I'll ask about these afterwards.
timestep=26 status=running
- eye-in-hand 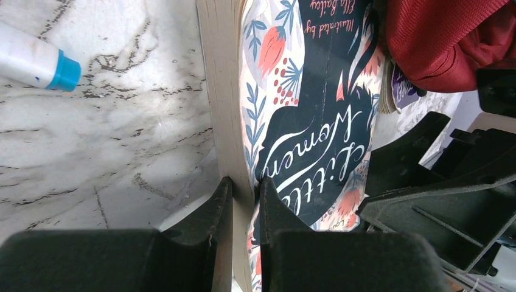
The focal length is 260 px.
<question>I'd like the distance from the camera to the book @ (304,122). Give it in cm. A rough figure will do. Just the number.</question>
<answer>14</answer>
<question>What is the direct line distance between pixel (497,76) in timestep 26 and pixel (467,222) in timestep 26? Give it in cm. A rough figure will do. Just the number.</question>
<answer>11</answer>
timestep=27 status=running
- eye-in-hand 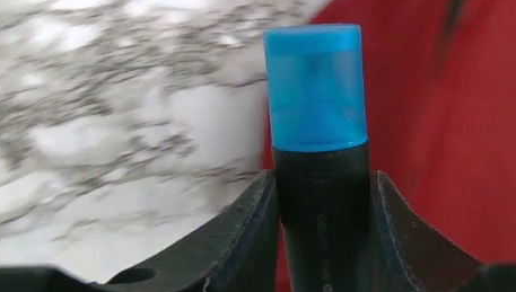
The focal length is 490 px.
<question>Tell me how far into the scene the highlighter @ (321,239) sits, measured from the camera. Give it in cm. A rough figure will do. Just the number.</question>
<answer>14</answer>
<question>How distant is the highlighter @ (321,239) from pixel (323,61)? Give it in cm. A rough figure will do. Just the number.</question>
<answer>5</answer>
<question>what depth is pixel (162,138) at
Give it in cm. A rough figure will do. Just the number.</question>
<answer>25</answer>
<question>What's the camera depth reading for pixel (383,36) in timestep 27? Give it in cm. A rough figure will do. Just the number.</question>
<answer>19</answer>
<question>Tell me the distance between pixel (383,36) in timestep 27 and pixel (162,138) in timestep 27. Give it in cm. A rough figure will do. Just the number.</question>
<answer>12</answer>
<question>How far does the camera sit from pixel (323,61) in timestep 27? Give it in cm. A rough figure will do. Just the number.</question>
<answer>12</answer>
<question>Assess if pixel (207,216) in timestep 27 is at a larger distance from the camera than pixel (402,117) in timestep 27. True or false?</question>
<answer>true</answer>
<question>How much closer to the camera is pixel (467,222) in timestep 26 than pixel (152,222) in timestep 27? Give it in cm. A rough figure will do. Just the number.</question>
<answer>8</answer>
